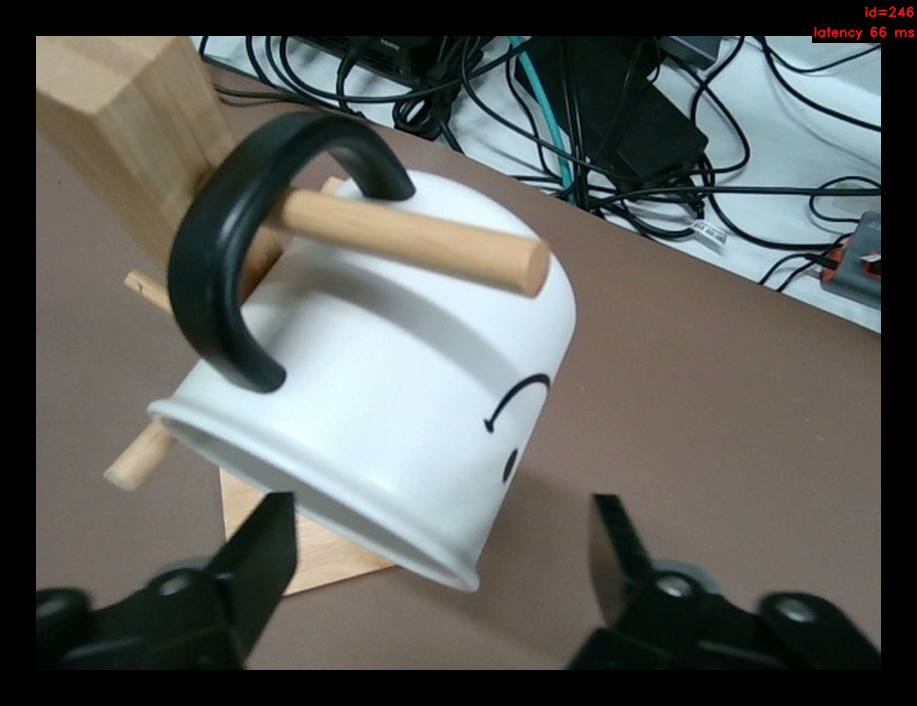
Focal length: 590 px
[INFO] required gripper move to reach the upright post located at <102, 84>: 53 millimeters to the left; 106 millimeters up; 56 millimeters back
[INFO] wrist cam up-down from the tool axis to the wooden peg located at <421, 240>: 79 millimeters up
